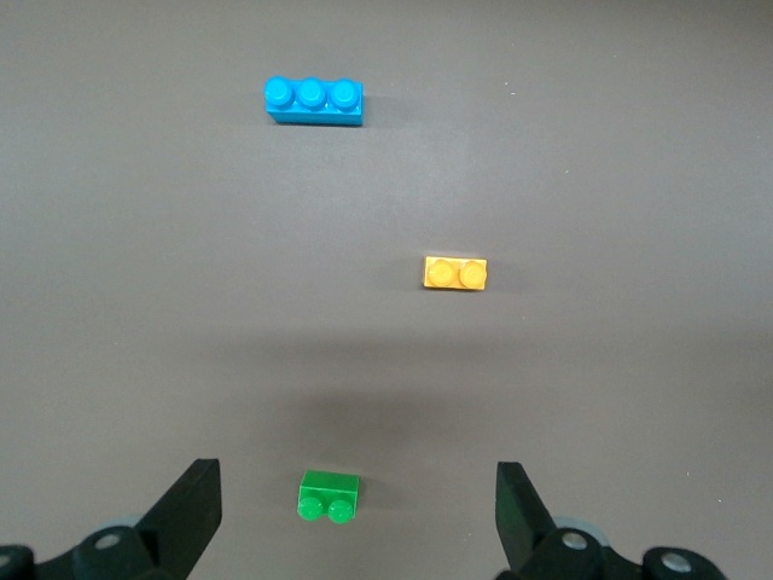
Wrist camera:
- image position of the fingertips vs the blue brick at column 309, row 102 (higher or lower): lower
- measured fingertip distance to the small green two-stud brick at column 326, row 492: 372 mm
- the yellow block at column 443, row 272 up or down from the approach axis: up
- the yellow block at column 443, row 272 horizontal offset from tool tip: right 64 mm
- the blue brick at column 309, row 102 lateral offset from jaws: left 68 mm
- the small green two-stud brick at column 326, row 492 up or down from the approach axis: down
